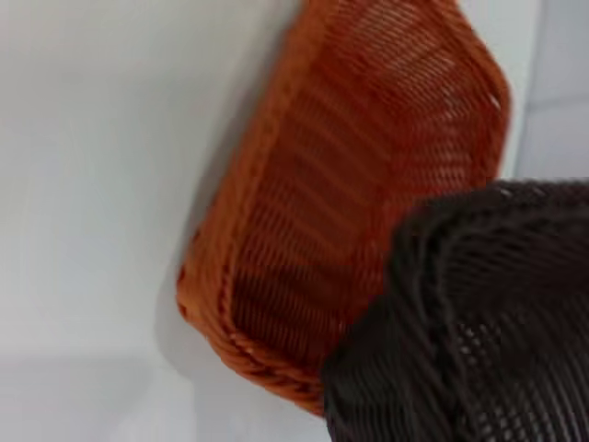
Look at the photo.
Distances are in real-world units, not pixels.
The estimated distance from the point at (536, 113) to the point at (345, 301) is 46 cm.
The real-world distance between the point at (89, 203) and the point at (108, 57) is approximately 8 cm.
The camera depth at the point at (108, 57) is 32 cm.
